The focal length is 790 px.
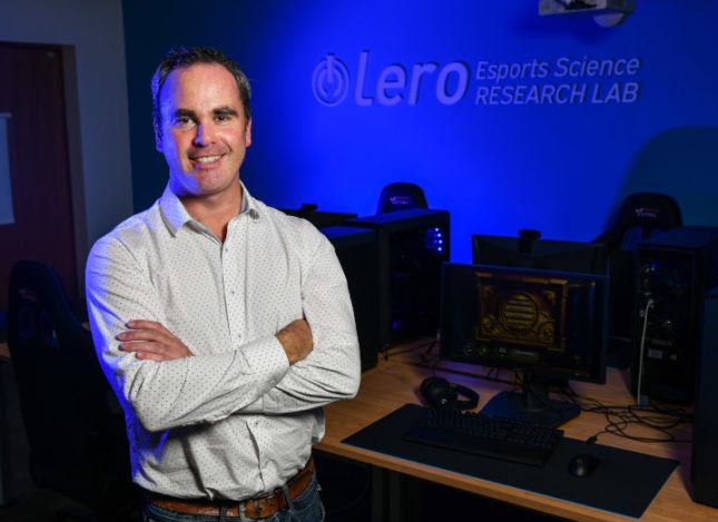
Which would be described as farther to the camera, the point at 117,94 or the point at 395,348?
the point at 117,94

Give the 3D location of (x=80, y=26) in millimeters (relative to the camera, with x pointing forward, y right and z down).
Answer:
(7281, -2559, -2160)

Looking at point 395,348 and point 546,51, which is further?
point 546,51

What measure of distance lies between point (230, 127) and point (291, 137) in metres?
5.20

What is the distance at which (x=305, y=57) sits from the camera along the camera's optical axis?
21.8 ft

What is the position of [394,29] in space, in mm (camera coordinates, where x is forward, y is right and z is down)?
(6059, 272, -1768)

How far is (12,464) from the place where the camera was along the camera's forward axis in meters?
4.03

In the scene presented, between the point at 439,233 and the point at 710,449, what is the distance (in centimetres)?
162

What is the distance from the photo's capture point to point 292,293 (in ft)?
5.89

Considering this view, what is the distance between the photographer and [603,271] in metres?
2.74

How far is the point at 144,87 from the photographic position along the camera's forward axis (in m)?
7.62

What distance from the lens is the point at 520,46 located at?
551 centimetres

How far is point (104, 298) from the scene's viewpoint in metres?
1.62

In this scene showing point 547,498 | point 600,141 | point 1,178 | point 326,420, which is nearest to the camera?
point 547,498

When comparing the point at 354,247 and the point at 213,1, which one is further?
the point at 213,1

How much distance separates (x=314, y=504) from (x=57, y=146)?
6281mm

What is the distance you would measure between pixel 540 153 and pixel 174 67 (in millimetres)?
4178

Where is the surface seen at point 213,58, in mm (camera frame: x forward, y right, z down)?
(1699, -312, -434)

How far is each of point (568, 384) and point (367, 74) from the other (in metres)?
4.05

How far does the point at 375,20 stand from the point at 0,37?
319 cm

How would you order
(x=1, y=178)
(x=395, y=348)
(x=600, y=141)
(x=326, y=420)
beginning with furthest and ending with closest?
(x=1, y=178), (x=600, y=141), (x=395, y=348), (x=326, y=420)

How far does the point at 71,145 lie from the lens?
737 centimetres

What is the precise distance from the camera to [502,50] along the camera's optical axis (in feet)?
18.3
